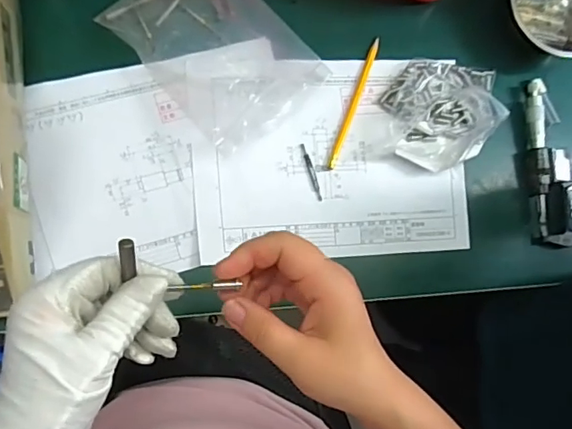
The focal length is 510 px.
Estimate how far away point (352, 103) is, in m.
0.55
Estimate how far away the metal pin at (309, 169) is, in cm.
54.7
